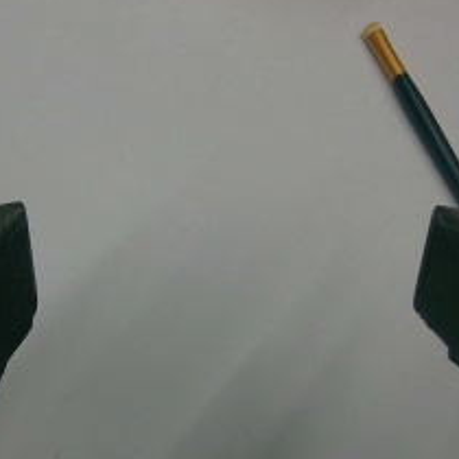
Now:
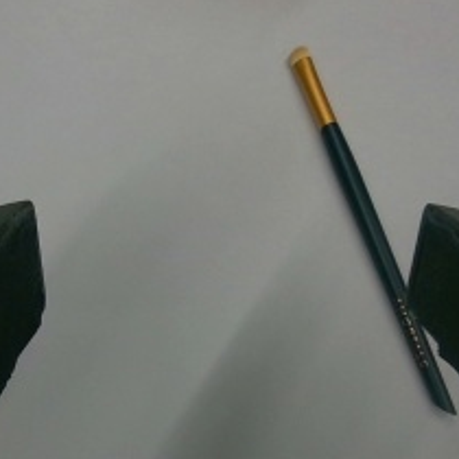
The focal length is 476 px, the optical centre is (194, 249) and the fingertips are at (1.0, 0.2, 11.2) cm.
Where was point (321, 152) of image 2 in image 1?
[393, 101]
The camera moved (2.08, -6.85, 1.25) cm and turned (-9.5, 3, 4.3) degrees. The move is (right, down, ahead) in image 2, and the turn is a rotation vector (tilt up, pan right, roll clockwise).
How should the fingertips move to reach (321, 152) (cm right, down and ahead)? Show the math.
Same point in image 1: (393, 101)
Lens distortion: small
With the camera's turn undone = (393, 101) rotated by (9.5, -3, -4.3) degrees = (362, -2)
Parallax in y = -2 - 152 = -154 px
Pixels from centre = -2 - 249 = -251 px
Depth = (focal length * move down - pixels from centre * move ahead) / parallax = (476 * (-6.85) - (-251) * 1.25) / (-154) = (-3260.6 - (-313.75)) / (-154) = -2946.85 / (-154) = 19.1 cm
Right of the camera = (x - centre x) * depth / focal length = (321 - 194) * 19.1 / 476 = 5.1 cm
Down from the camera = (y - centre y) * depth / focal length = (152 - 249) * 19.1 / 476 = -3.9 cm
From the fingertips = (right, down, depth) - fingertips = (5.1, -3.9, 19.1) - (1.0, 0.2, 11.2) = (4.1, -4.1, 7.9) cm
Would closing now pinch that exact spot? no
